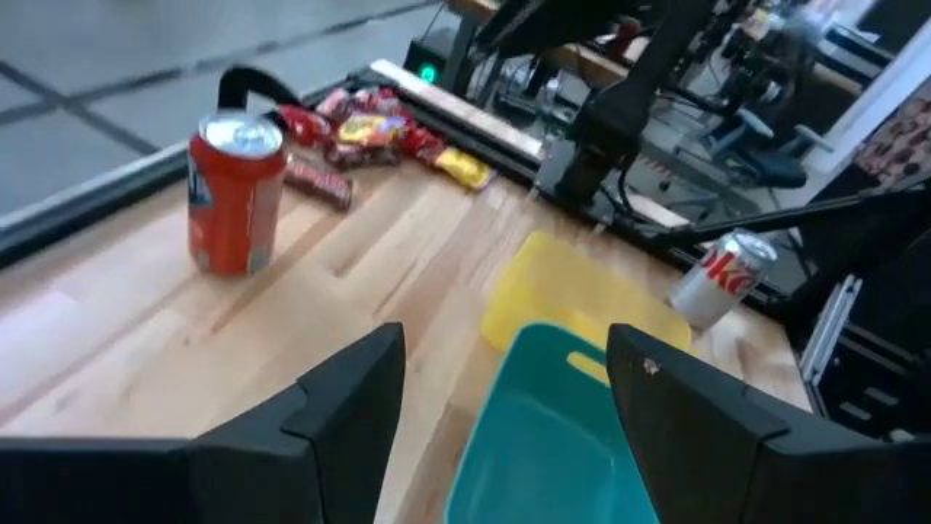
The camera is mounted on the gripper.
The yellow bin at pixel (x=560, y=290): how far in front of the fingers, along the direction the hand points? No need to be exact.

Approx. 38 cm

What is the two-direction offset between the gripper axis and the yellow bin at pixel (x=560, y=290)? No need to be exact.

Right 9 cm; down 15 cm

